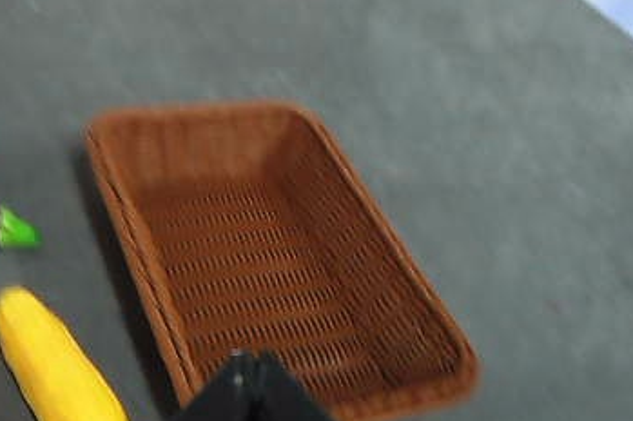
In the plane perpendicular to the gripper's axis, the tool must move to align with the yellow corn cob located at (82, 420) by 9 centimeters to the left and 19 centimeters down.
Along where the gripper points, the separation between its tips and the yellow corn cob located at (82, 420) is 27 centimeters.
